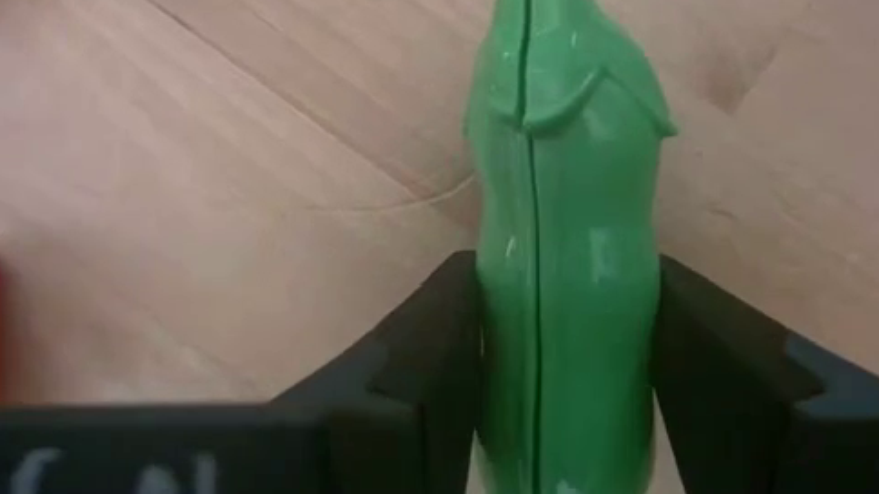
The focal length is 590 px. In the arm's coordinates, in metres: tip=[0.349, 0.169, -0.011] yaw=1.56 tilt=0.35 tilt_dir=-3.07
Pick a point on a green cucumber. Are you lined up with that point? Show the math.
Green cucumber: pixel (562, 229)
Where the gripper would land: (571, 270)
Offset right in the picture ≈ -0.002 m
Offset up in the picture ≈ 0.010 m
Picture right, in the arm's axes = (cos(yaw), sin(yaw)) = (cos(1.56), sin(1.56)) = (0.011, 1.000)
Picture up, in the arm's axes = (-sin(yaw), cos(yaw)) = (-1.000, 0.011)
Move = offset right × picture right + offset up × picture up = -0.002 × (0.011, 1.000) + 0.010 × (-1.000, 0.011) = (-0.010, -0.002) m
Target = tip + move = (0.349, 0.169) + (-0.010, -0.002) = (0.339, 0.167) m
Length of the move = √((-0.010)² + (-0.002)²) = 0.010 m
Lined up (within 0.02 m)? 0.010 < 0.02, so yes
